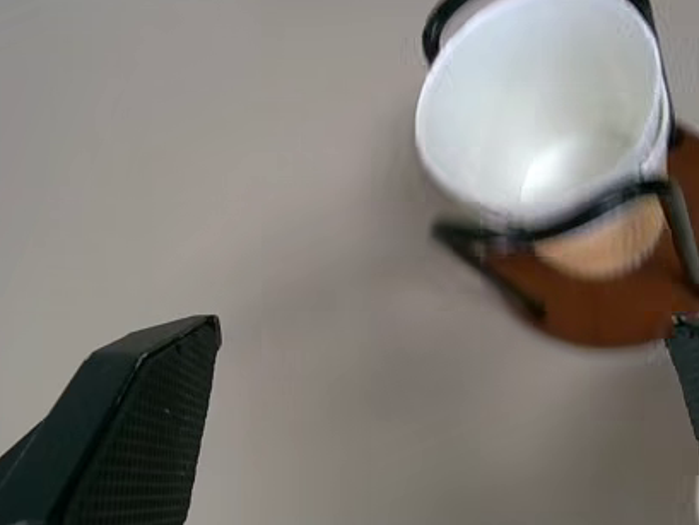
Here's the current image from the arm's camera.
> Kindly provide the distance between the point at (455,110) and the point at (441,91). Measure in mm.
10 mm.
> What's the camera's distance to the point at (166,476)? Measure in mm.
80 mm.
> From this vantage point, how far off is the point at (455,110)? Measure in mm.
236 mm.
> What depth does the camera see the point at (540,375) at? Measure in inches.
11.3 in.
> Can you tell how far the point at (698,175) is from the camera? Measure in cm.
26.9 cm.
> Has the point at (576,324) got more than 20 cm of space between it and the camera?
Yep.
